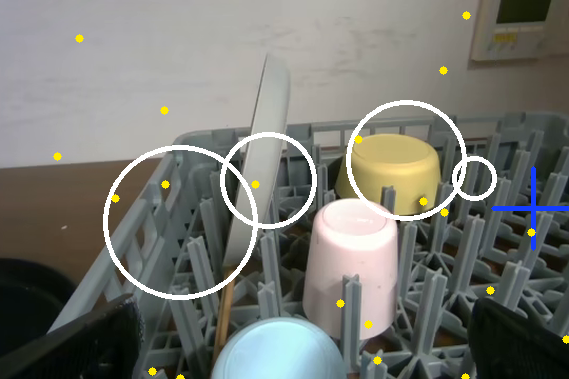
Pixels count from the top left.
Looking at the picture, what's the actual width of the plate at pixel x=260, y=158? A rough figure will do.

2 cm

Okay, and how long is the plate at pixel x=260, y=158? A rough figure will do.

15 cm

